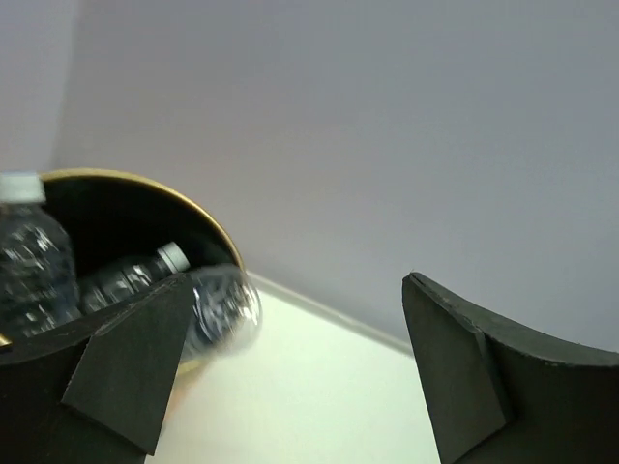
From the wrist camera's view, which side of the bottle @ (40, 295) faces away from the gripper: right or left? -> left
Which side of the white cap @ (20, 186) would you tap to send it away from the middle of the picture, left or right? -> right
